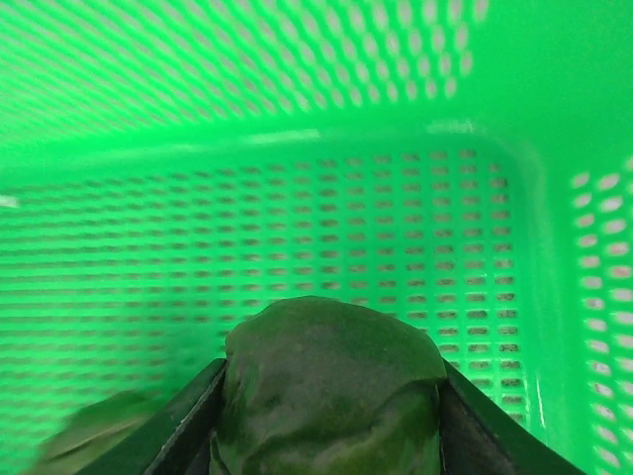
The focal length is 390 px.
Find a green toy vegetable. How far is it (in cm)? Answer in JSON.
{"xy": [330, 385], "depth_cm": 7.3}
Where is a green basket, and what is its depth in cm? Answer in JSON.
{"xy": [418, 162], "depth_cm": 16.2}
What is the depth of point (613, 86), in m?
0.109
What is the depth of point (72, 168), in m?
0.191
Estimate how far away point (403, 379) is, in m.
0.074
